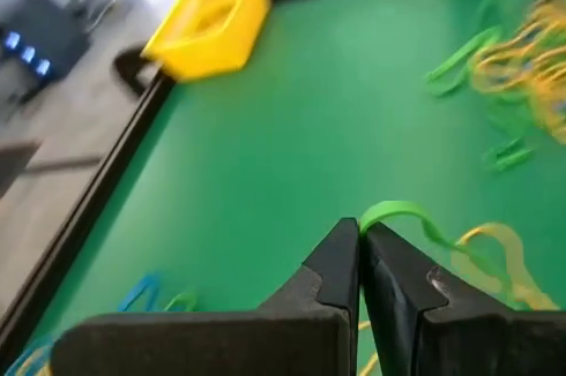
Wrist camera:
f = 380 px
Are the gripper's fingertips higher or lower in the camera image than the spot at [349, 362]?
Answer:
higher
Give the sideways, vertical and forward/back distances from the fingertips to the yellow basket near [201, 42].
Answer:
14.3 cm to the left, then 5.0 cm up, then 32.5 cm forward
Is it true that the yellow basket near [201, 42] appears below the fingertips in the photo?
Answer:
no
